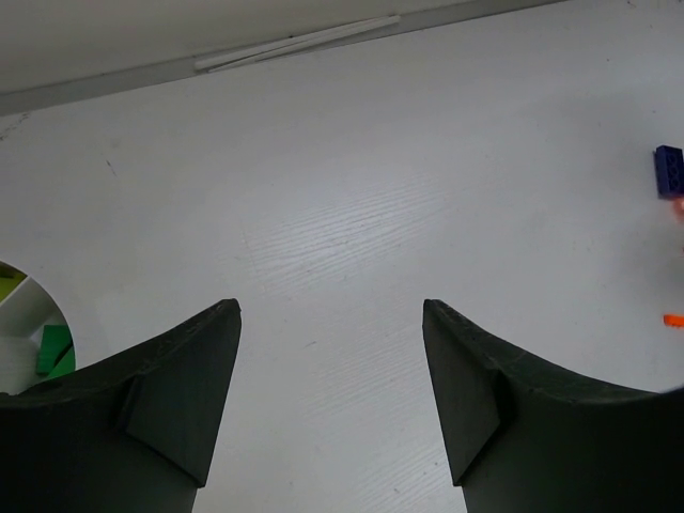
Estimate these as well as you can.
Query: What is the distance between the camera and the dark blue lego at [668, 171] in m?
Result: 0.510
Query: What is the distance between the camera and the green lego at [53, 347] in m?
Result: 0.279
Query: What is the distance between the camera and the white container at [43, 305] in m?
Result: 0.271
